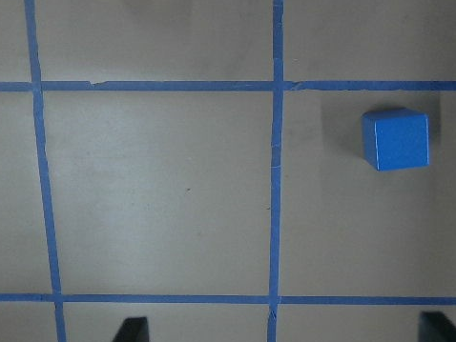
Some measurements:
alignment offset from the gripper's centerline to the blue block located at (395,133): 12.3 centimetres right; 5.8 centimetres up
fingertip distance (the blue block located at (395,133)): 29.2 centimetres
